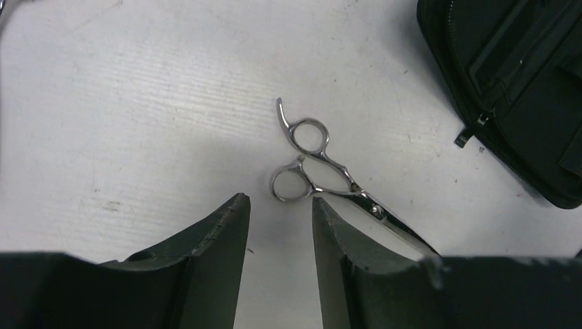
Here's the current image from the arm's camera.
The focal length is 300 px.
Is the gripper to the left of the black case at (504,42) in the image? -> yes
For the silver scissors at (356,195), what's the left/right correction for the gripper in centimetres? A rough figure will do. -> right 5
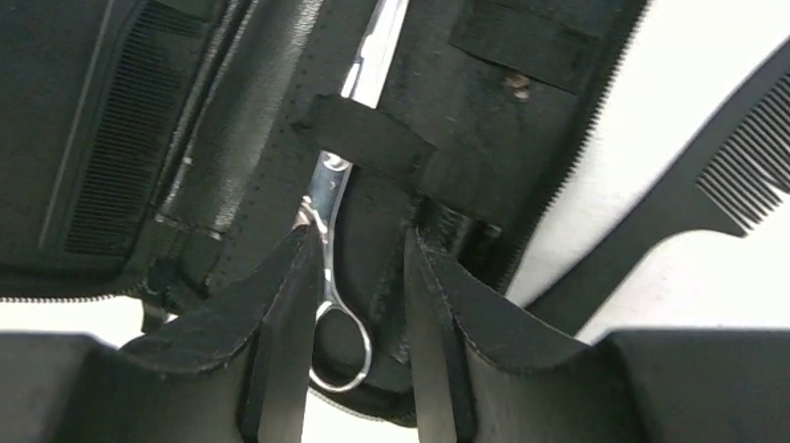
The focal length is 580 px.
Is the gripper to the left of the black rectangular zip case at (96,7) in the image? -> no
